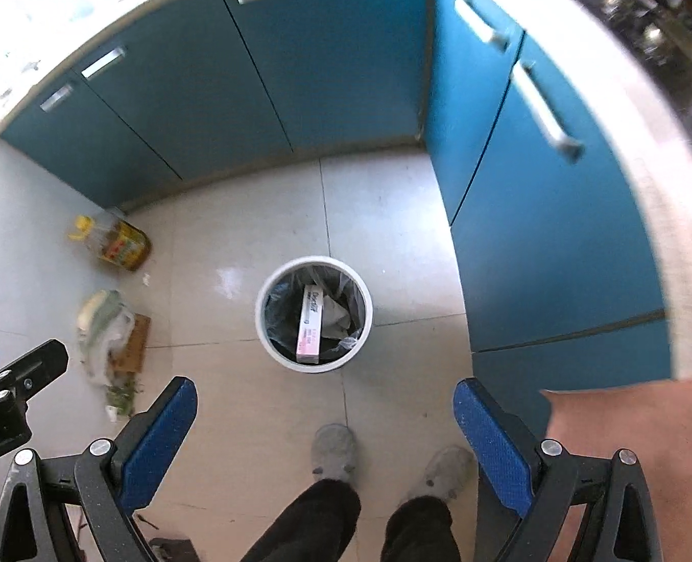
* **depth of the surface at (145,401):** 0.91 m
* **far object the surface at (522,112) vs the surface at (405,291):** the surface at (405,291)
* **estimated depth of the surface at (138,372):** 0.94 m
